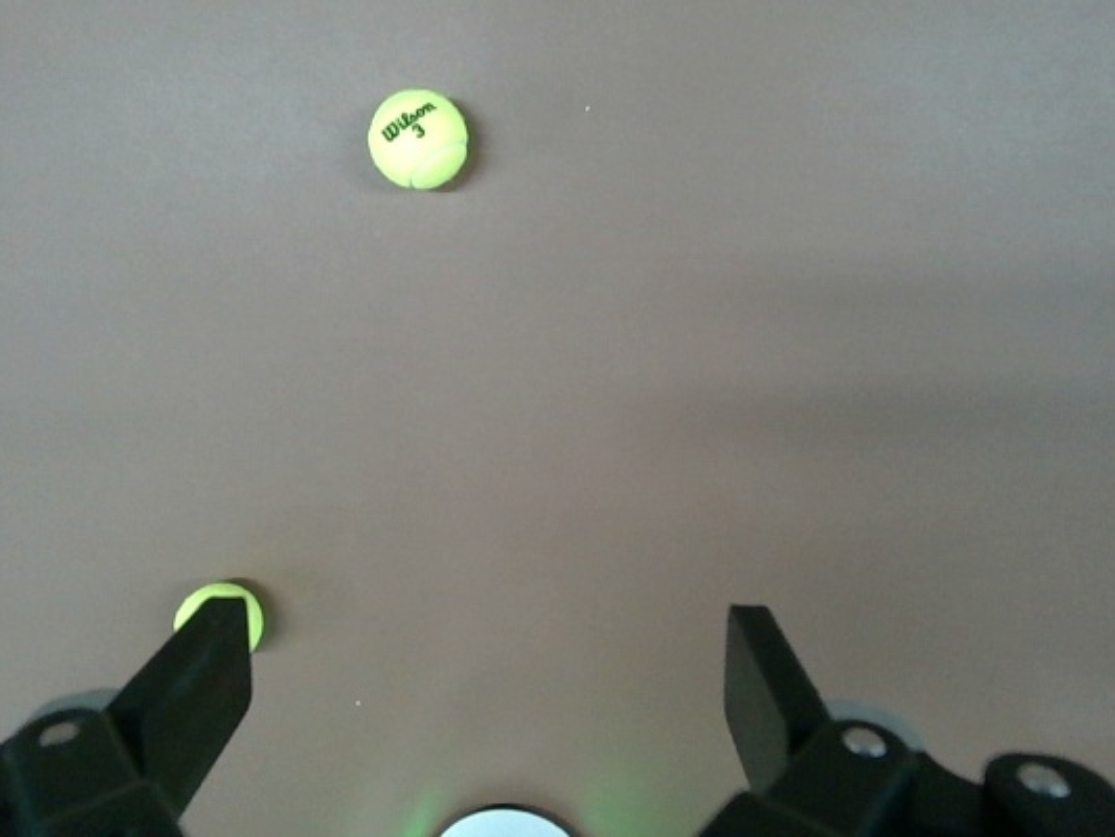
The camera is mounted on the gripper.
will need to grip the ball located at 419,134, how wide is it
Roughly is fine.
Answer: 67 mm
